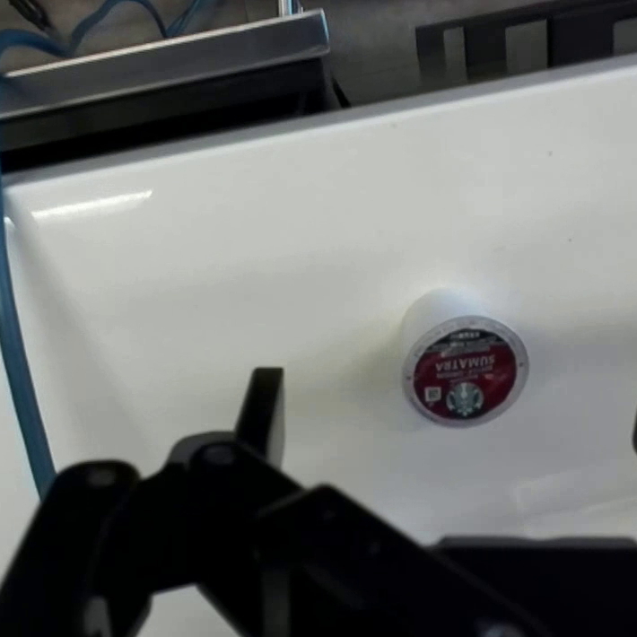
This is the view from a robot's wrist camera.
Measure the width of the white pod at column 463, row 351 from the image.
5.7 cm
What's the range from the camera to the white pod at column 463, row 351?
25.9 cm
